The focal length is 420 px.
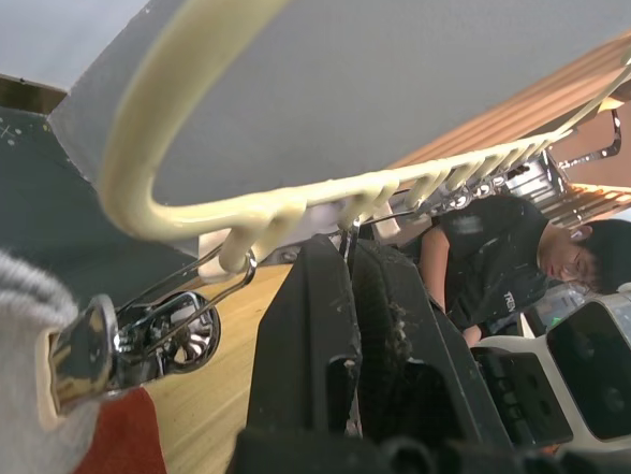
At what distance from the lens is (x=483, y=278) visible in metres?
1.180

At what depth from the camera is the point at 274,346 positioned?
6.6 cm

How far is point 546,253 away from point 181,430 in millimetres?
1058

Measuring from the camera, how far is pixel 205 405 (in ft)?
1.135

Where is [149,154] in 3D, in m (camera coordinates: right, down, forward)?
(-0.028, -0.014, 0.070)

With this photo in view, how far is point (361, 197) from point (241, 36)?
48mm

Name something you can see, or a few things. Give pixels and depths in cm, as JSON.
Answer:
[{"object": "person", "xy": [504, 262], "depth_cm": 115.8}]

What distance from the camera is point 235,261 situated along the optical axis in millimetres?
84

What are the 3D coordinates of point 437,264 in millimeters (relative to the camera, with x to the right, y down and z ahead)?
(342, 78, 1195)

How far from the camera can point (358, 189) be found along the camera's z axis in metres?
0.097

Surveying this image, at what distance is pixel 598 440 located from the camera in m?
0.144

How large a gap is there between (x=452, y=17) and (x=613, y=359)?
0.660 metres

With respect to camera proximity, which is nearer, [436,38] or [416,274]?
[416,274]

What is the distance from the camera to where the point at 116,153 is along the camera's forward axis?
0.069 meters

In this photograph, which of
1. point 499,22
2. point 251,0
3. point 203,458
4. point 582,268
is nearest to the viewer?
point 251,0

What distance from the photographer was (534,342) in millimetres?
172

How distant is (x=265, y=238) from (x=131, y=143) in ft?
0.098

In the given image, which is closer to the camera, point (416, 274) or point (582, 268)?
point (416, 274)
